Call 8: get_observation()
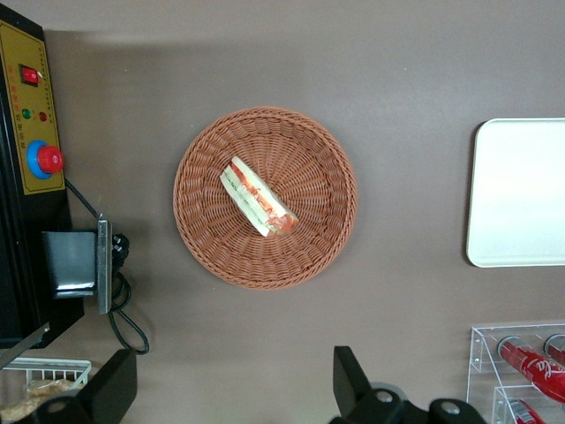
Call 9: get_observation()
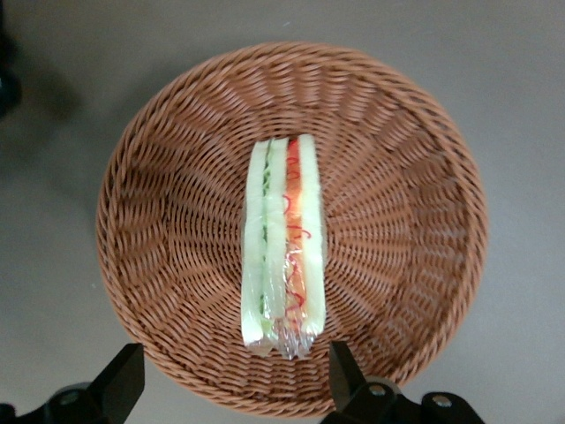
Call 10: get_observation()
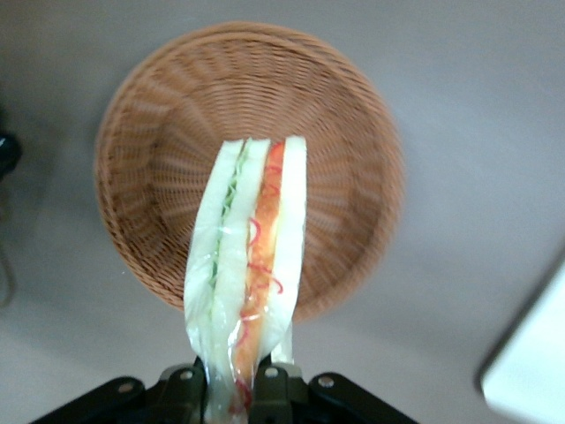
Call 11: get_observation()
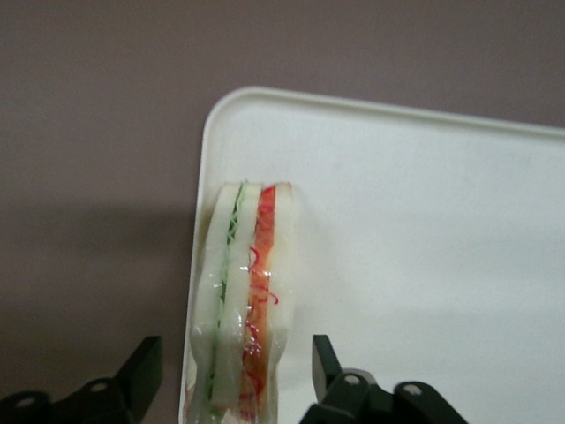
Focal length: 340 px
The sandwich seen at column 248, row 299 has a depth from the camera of 0.18 m.
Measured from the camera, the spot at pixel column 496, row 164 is 0.25 m away.
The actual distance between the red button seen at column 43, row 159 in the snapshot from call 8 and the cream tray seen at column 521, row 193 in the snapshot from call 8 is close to 0.80 m.
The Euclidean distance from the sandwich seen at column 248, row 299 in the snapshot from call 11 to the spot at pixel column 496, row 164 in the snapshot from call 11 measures 0.21 m.
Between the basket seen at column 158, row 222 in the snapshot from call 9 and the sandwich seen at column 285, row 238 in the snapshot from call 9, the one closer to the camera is the sandwich.
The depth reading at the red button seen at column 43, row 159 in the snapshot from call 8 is 0.51 m.
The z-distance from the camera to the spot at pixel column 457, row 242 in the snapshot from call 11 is 0.26 m.
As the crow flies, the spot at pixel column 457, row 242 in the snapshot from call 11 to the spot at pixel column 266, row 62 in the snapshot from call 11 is 0.19 m.
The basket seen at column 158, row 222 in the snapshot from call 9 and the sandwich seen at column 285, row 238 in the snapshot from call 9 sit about 0.13 m from each other.
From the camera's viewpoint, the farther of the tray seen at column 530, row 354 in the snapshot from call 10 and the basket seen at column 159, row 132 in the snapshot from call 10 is the tray.
